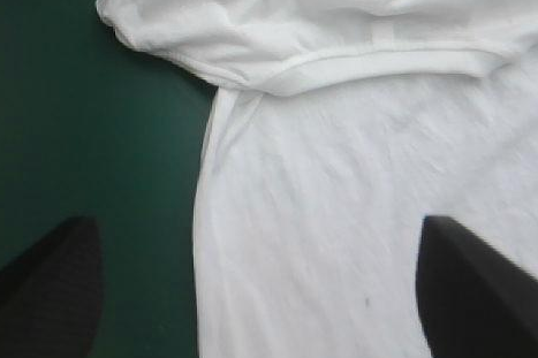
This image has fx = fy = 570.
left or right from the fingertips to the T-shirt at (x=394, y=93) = right
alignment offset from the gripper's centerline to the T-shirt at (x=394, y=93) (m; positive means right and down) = [0.096, 0.061]
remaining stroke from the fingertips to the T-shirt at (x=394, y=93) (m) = 0.274
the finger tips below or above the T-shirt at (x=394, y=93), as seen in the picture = below
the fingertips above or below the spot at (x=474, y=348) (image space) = above
